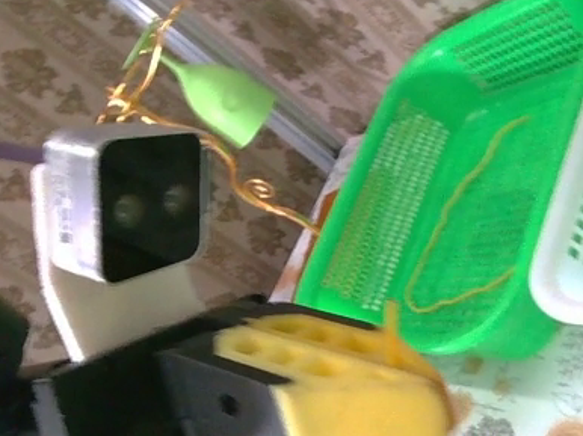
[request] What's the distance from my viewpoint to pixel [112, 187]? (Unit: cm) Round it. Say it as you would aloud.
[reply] sixteen centimetres
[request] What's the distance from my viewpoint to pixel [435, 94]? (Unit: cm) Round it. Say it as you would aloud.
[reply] sixty-eight centimetres
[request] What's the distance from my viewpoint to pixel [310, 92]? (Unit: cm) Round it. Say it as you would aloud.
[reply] ninety-two centimetres
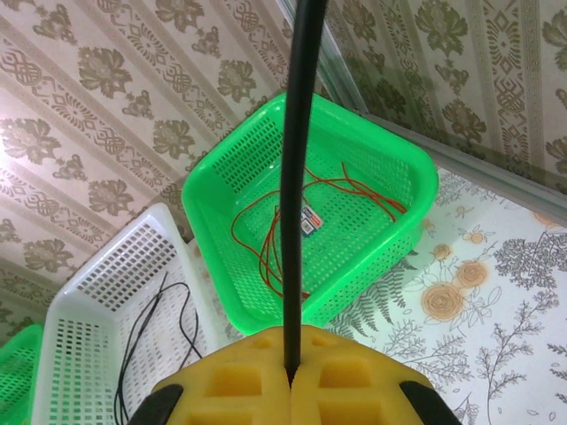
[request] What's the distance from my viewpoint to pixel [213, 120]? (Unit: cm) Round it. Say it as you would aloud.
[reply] fifty-eight centimetres
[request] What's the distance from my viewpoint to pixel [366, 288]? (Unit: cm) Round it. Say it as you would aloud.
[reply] thirty-nine centimetres
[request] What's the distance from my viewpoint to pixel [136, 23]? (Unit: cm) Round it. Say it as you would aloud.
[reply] forty-seven centimetres
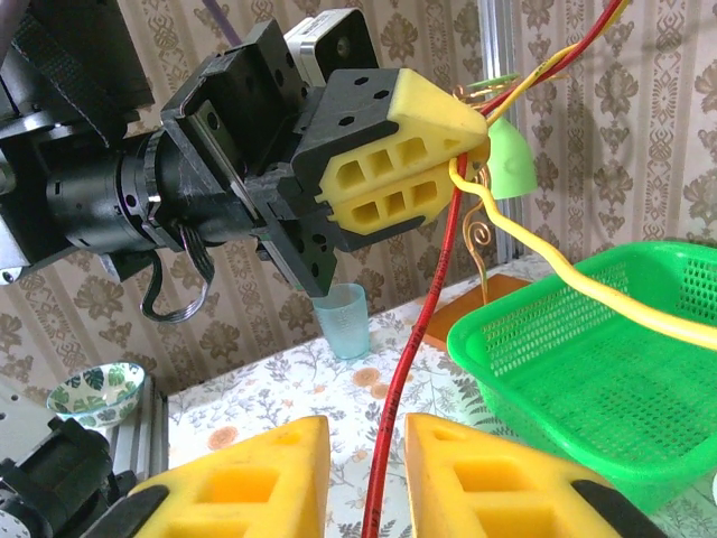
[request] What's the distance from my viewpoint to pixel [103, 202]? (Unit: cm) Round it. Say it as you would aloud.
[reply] nineteen centimetres
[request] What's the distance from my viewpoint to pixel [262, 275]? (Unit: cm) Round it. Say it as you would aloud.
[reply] seventy-five centimetres
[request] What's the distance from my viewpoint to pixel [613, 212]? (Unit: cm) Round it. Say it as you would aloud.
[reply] sixty-eight centimetres
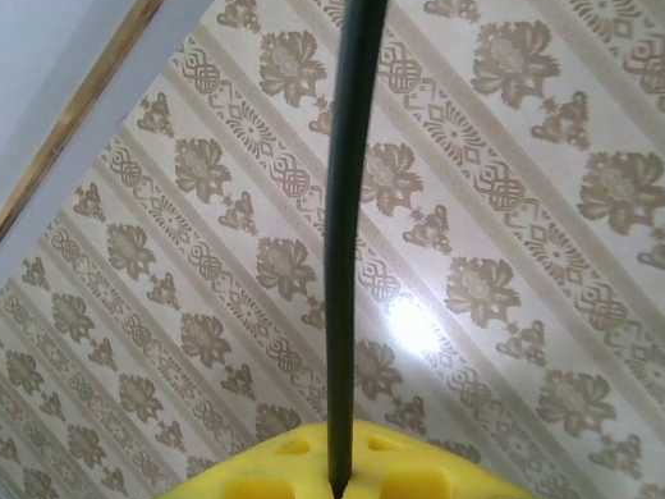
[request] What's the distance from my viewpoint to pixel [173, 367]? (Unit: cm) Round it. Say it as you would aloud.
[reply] sixty centimetres
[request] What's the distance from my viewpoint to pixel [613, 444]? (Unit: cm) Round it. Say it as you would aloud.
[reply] forty-five centimetres
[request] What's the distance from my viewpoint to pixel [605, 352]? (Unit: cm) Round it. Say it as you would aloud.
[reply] forty-three centimetres
